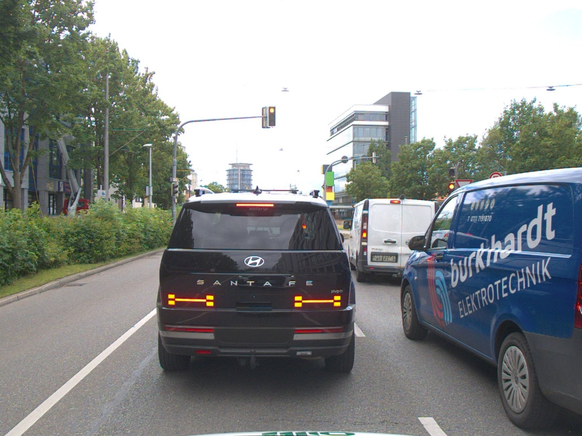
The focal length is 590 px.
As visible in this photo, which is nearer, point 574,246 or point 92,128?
point 574,246

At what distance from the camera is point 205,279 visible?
4.84m

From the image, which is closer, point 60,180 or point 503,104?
point 60,180

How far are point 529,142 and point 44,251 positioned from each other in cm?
4015

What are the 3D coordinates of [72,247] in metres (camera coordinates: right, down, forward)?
(-6.34, 0.82, 16.92)

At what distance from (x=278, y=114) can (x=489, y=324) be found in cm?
2352

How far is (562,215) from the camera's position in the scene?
161 inches

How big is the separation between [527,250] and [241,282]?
223 cm

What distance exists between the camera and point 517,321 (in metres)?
4.48

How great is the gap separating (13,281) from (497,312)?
11.1 m

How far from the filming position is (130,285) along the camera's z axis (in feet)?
44.5

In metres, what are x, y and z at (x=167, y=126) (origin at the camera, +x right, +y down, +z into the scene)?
(-10.18, -7.18, 48.25)

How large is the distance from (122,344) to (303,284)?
3.11 meters

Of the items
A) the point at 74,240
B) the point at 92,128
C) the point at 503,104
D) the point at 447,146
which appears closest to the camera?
the point at 74,240

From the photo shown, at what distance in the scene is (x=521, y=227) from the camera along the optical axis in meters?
4.72

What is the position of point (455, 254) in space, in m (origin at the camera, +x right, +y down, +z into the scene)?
(1.67, 0.35, 6.02)

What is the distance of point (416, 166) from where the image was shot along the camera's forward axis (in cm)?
6476

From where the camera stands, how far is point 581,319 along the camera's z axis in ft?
12.1

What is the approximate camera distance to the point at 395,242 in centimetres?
1336

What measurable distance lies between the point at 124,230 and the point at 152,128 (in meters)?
27.0

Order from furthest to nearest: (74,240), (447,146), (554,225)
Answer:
(447,146), (74,240), (554,225)

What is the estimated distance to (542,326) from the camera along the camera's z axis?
13.4 ft

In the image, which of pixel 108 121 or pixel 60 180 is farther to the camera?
pixel 60 180
